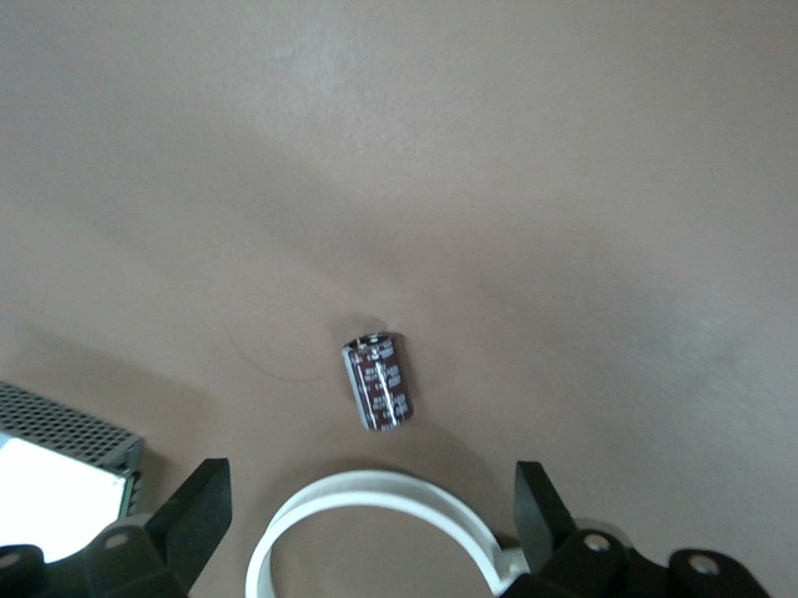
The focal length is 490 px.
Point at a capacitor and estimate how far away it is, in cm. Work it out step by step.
Position in the image: (375, 373)
Edge pixels: (368, 334), (387, 429)
Span in pixels = sqrt((387 - 368)**2 + (429 - 334)**2) = 97 px
True span ~ 5.2 cm
Depth = focal length * true span / span in pixels = 490 * 5.2 / 97 = 26.3 cm
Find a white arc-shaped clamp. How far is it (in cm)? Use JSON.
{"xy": [392, 491], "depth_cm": 27.9}
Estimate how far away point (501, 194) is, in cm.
25.0
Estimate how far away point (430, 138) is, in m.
0.247
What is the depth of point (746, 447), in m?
0.266
